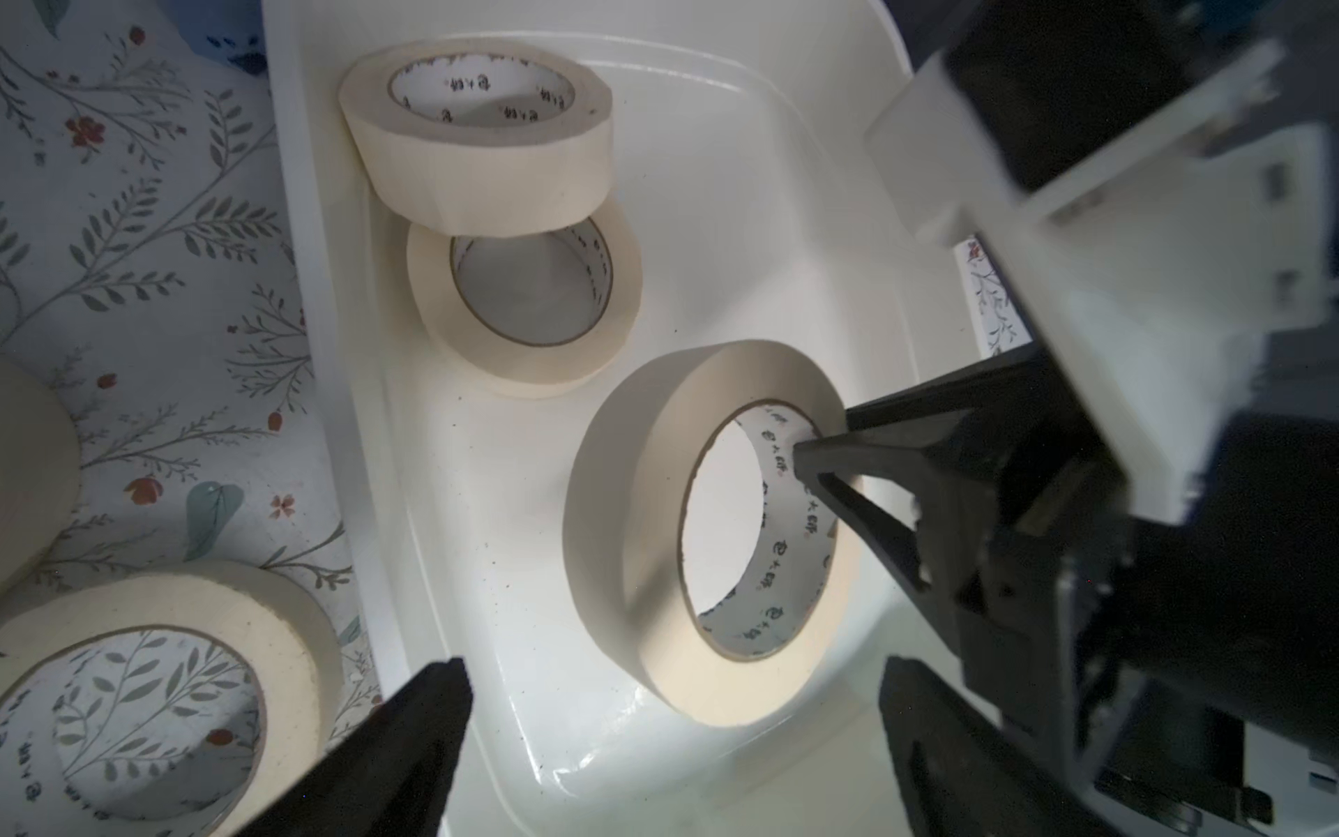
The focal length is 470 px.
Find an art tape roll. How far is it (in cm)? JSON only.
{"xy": [443, 134], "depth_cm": 18.4}
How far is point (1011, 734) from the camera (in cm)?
11.1
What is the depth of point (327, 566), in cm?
22.2
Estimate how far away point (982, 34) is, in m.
0.082
